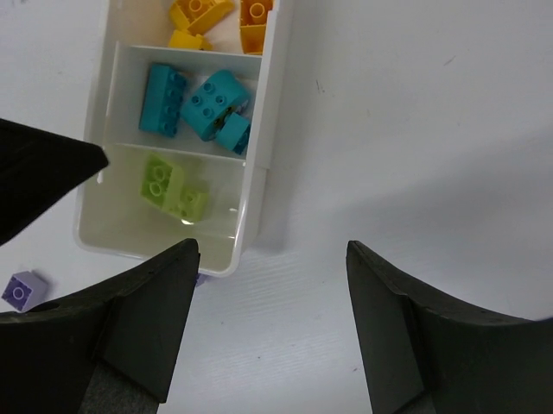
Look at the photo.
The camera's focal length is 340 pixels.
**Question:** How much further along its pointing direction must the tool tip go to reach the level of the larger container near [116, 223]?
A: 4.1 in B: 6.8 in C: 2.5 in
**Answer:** A: 4.1 in

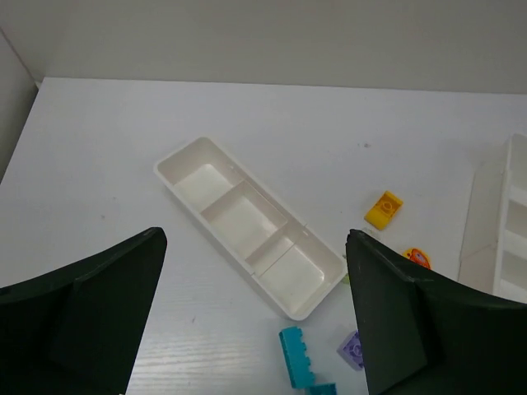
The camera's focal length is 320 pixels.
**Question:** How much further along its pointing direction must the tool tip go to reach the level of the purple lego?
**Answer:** 1.0 in.

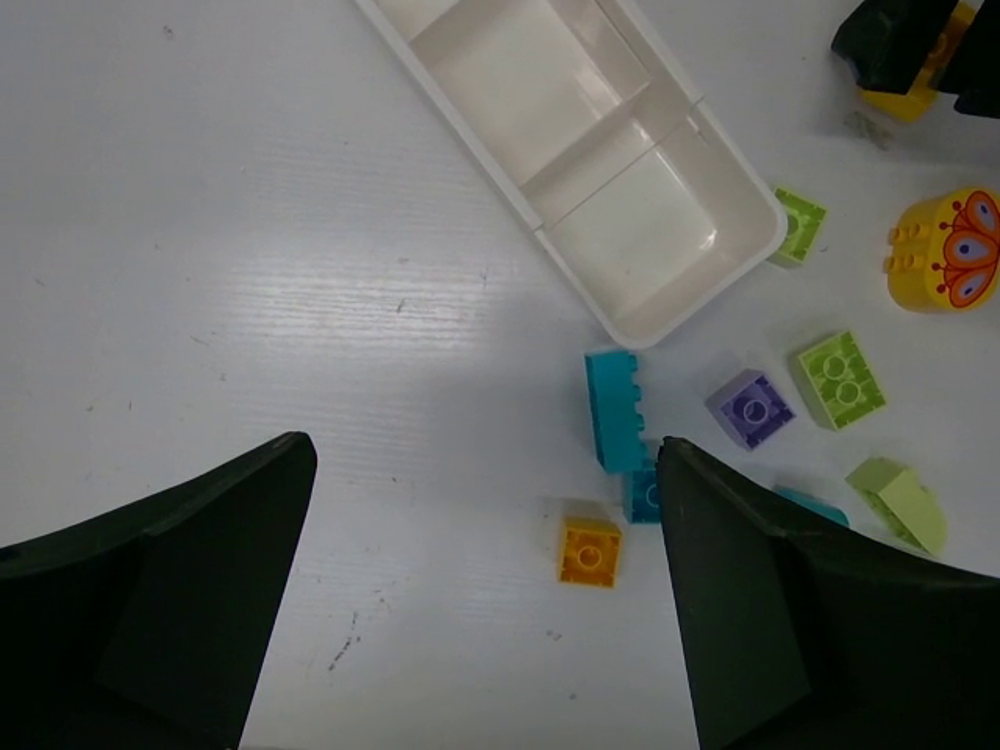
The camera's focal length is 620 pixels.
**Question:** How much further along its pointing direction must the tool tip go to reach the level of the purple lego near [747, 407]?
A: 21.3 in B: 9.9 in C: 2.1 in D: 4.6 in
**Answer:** D: 4.6 in

